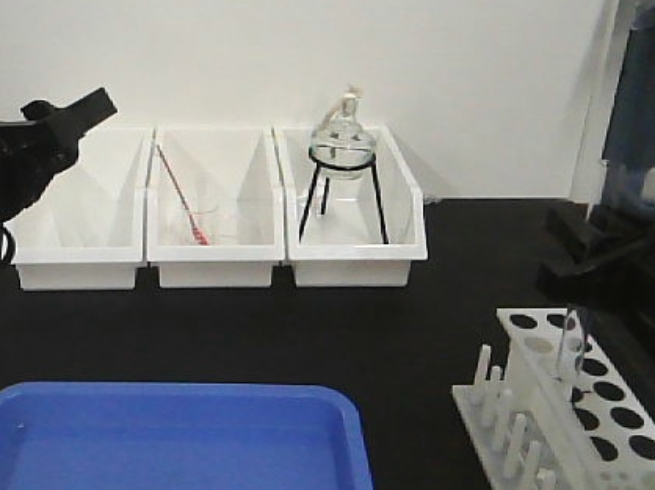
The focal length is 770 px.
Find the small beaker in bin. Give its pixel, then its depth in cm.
(207, 215), 102.0 cm
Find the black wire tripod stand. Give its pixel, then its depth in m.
(370, 166), 0.997 m
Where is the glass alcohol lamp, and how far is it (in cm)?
(343, 149), 93.6 cm
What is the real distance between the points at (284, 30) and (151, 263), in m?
0.345
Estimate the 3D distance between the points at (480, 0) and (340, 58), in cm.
18.9
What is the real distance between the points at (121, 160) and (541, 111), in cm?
57.3
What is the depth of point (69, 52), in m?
0.988
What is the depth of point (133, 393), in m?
0.704
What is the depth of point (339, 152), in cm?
93.8
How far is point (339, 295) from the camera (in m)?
0.887
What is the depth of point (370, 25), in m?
0.983
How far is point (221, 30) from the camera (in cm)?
98.6
